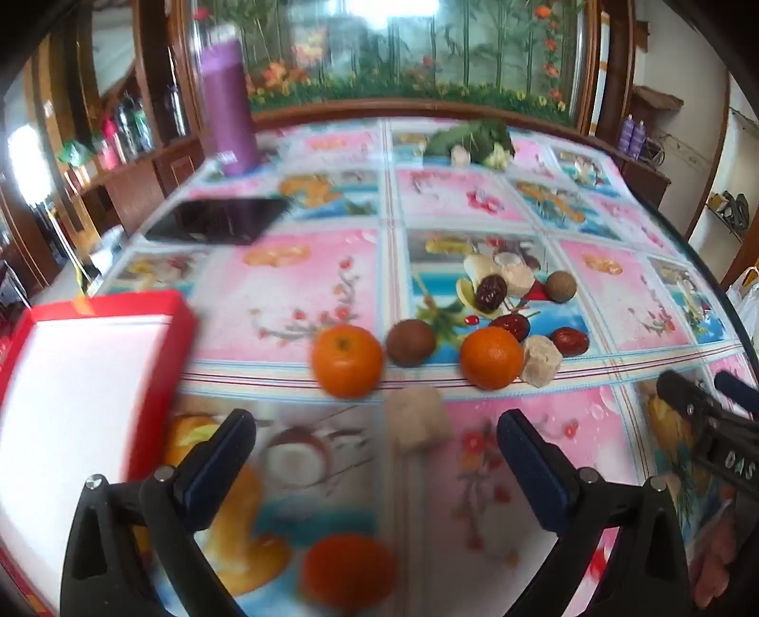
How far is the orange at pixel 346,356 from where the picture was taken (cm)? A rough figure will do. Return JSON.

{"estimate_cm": 12}

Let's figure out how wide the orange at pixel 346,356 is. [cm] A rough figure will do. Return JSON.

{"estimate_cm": 3}

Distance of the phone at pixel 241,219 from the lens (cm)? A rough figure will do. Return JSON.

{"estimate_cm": 24}

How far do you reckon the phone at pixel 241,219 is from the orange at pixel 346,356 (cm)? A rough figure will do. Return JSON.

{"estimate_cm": 20}

